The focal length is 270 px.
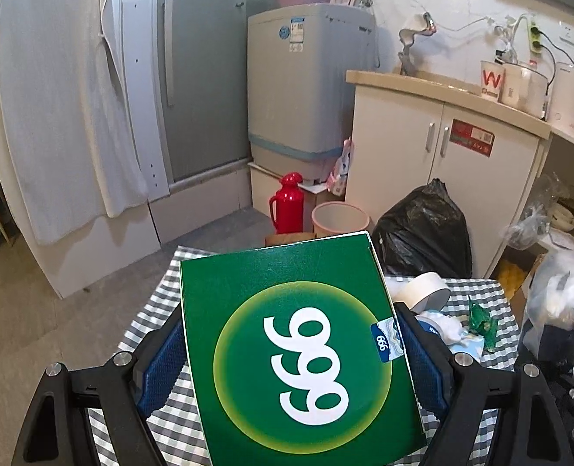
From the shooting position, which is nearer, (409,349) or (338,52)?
(409,349)

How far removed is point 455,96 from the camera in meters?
0.620

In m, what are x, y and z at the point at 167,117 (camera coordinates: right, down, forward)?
(-0.532, -0.510, 1.027)

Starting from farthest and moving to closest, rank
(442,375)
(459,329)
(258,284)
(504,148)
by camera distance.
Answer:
1. (504,148)
2. (459,329)
3. (258,284)
4. (442,375)

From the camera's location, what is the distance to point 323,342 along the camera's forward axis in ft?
0.268

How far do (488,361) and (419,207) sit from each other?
61.6 cm

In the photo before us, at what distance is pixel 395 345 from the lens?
0.081 m

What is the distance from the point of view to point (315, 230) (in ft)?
3.444

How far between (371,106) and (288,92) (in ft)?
1.133

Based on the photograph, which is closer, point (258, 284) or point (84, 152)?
point (258, 284)

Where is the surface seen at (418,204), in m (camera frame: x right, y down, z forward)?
(0.426, -0.093, 0.795)

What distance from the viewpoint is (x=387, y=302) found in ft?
0.295

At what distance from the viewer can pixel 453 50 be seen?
0.812 metres

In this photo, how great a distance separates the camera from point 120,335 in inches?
33.41

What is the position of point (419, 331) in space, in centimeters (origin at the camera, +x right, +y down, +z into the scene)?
(4.6, 3.5, 8.2)

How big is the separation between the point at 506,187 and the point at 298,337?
0.882 meters

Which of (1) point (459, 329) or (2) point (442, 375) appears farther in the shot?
(1) point (459, 329)

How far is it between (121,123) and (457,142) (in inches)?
47.56

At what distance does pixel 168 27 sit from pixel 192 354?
123.4 cm

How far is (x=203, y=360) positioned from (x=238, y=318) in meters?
0.019

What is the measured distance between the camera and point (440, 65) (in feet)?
2.958

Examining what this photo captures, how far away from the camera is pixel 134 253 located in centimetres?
116.1

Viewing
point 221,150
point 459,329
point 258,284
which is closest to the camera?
point 258,284
